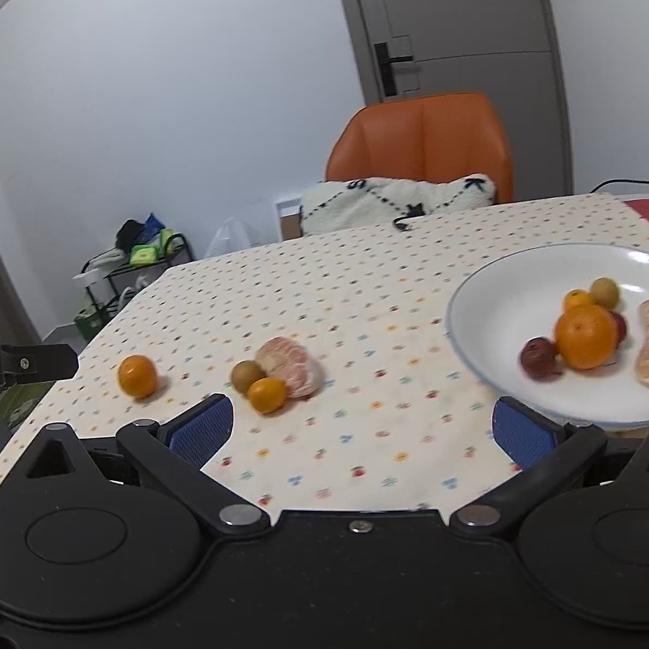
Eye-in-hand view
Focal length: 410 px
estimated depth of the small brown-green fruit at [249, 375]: 11.2 inches
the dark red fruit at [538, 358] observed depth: 9.0 inches
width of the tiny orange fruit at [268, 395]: 1.1 inches
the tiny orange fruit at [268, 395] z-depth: 10.5 inches
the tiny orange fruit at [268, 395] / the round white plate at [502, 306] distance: 7.2 inches
